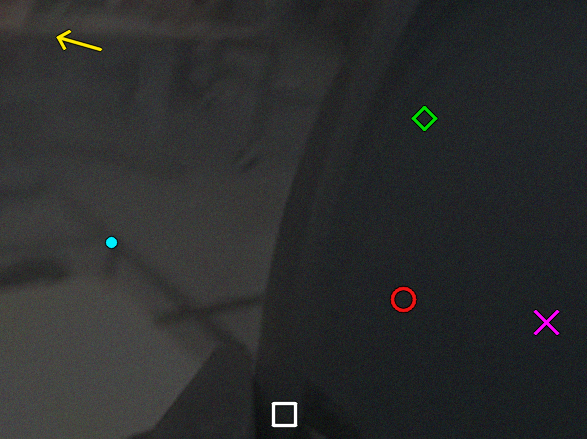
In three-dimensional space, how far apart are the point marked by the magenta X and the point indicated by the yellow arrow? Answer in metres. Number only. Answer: 2.927
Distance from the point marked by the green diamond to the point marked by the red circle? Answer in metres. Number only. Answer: 0.032
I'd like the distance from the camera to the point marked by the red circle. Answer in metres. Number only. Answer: 0.137
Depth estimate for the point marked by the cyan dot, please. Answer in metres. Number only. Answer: 2.730
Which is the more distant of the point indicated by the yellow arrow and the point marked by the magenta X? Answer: point indicated by the yellow arrow
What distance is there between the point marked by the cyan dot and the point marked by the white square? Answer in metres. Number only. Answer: 2.730
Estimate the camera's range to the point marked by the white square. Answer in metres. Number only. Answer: 0.087
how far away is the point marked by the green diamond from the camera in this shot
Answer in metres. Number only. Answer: 0.137
